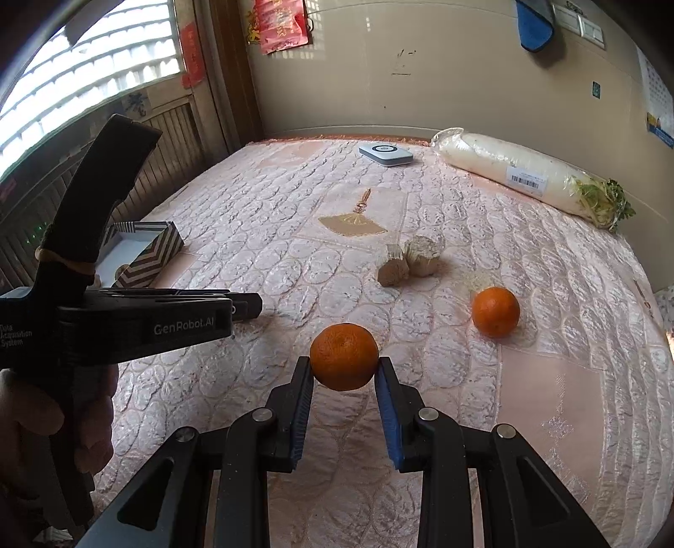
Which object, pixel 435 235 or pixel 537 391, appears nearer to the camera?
pixel 537 391

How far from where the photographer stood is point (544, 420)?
10.9 cm

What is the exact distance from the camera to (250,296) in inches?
6.89

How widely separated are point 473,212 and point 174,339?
0.300 meters

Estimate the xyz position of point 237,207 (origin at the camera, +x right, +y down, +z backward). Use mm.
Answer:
(-138, -126, -320)

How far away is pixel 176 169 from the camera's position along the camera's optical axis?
1.712 feet

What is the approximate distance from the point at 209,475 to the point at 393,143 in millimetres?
546

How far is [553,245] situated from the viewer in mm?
209

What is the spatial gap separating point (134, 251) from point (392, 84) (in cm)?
69.3

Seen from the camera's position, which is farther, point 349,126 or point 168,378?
point 349,126

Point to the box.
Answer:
(145, 249)

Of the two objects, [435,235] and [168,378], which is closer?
[168,378]

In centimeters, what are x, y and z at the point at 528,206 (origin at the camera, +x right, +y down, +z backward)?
(25.1, -12.4, -26.0)

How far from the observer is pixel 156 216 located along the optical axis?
1.216 ft

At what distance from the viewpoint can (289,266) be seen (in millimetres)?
224

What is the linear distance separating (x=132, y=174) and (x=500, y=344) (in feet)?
0.731

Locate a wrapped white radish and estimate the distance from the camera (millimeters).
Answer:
(526, 179), 253 millimeters

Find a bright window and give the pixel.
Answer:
[88, 80]

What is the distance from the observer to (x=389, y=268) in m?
0.186

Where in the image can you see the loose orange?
(495, 311)

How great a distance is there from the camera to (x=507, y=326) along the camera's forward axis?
13.9cm
